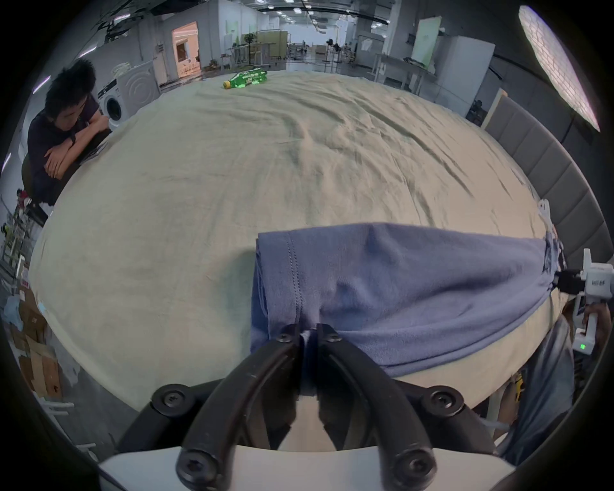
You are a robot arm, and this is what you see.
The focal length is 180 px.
(1) Can you tell me whether the surface at (259, 118) or the surface at (423, 187) is closer to the camera?
Solution: the surface at (423, 187)
(2) Judging by depth only, is the surface at (359, 366) nearer to the viewer than the surface at (264, 115)? Reply YES or NO.
Solution: YES
(3) How much further from the lens than the surface at (187, 307) is the surface at (220, 204)?
Solution: 45 millimeters
(4) Kindly provide the distance between the surface at (187, 307) and the surface at (259, 118).
Solution: 305 millimeters
(5) If I'm looking through this camera, how far away is the surface at (349, 237)?
Solution: 139 millimeters
(6) Can you estimate how far the surface at (220, 204) is from the surface at (349, 237)?
Solution: 122 millimeters
(7) Taking depth into account, what's the distance between the surface at (359, 366) and the surface at (423, 187)?
Solution: 233 millimeters
